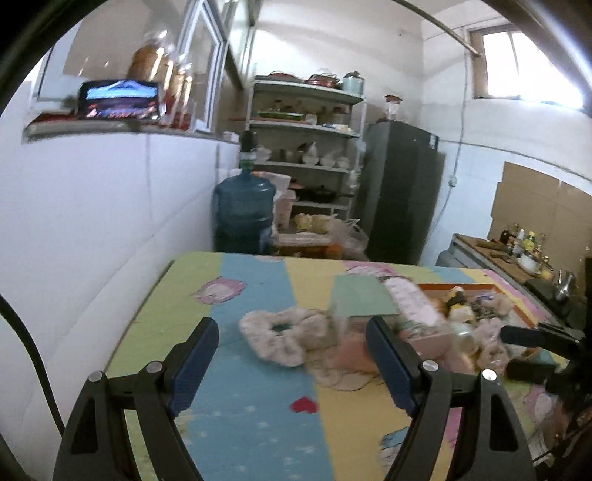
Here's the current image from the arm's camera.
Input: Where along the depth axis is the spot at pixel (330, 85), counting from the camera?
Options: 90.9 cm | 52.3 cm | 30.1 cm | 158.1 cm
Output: 158.1 cm
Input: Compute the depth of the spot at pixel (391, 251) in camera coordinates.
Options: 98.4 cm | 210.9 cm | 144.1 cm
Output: 210.9 cm
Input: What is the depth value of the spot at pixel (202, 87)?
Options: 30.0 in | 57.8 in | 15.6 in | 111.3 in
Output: 30.0 in
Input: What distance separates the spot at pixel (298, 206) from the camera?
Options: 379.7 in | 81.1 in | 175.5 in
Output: 81.1 in
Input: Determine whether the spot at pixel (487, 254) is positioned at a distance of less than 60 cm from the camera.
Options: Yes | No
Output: No
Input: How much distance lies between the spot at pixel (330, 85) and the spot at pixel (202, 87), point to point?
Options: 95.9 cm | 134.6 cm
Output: 134.6 cm
